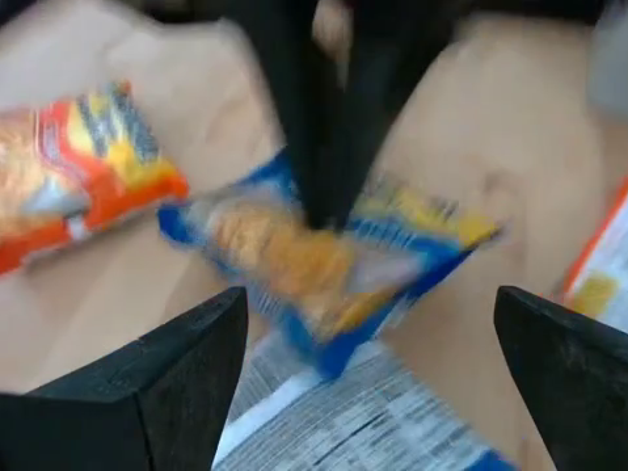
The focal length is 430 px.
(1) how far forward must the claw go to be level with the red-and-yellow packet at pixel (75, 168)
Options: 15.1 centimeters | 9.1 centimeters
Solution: 15.1 centimeters
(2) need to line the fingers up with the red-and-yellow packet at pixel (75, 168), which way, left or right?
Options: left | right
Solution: left
